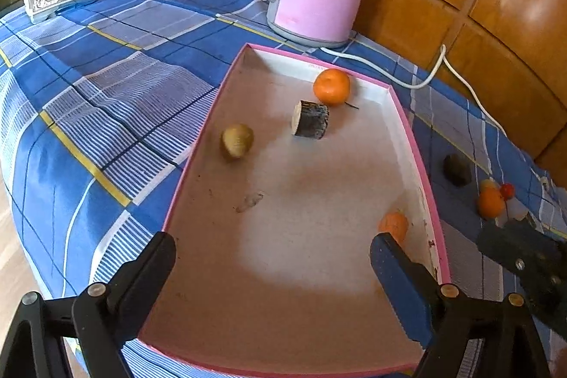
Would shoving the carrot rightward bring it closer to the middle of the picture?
No
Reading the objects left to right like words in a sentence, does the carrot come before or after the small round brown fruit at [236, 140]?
After
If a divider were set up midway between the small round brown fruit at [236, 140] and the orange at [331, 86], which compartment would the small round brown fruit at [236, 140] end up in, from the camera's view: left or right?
Left
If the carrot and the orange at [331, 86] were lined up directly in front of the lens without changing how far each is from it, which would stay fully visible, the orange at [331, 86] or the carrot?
The carrot
